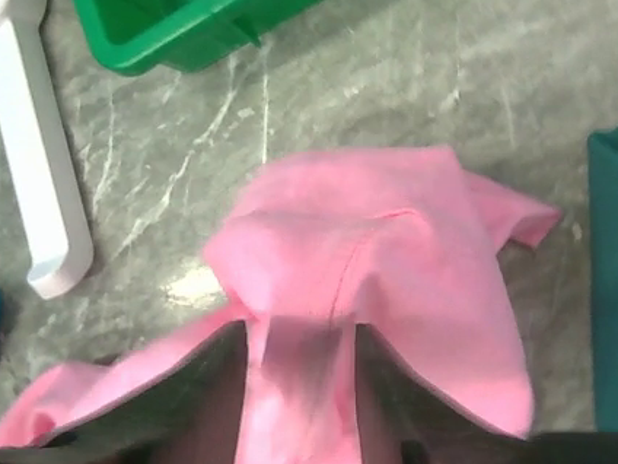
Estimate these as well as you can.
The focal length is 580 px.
From the lens, point (548,117) is about 10.3 in away.
The vector from point (324,289) to point (499,228) has a length of 4.3 in.
Point (499,228) has a depth from the camera of 9.6 in.
